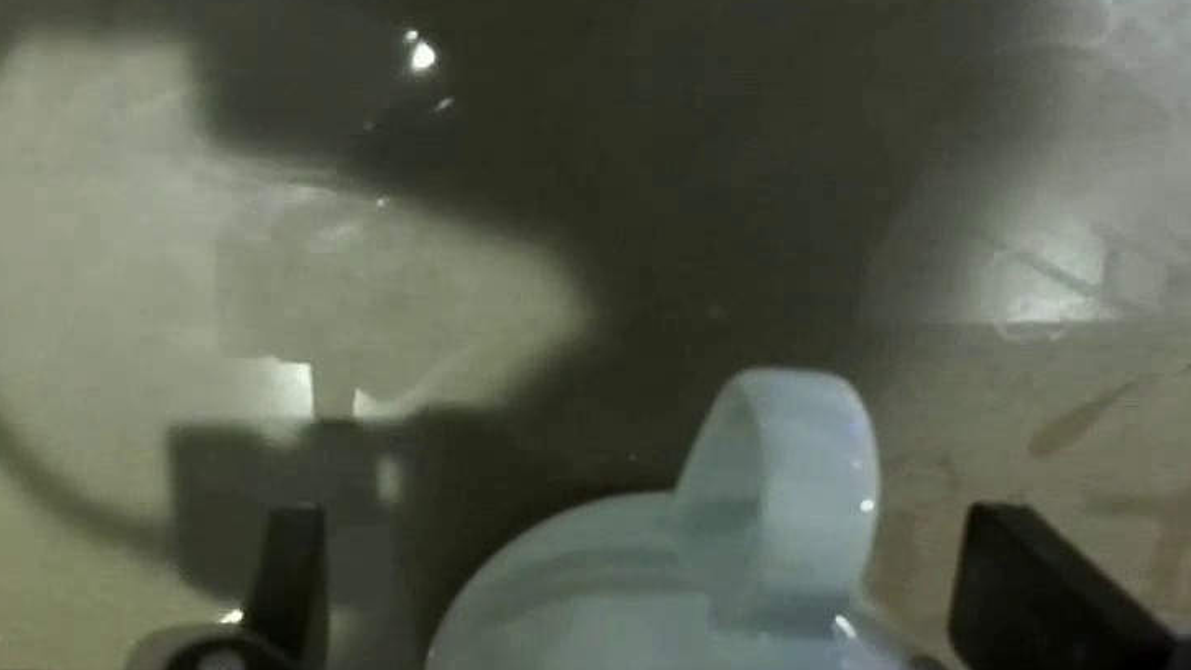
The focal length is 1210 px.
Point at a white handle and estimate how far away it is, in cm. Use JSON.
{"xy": [777, 491], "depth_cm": 13.7}
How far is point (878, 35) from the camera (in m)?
0.173
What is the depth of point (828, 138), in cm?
17.8
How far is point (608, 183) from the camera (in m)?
0.180
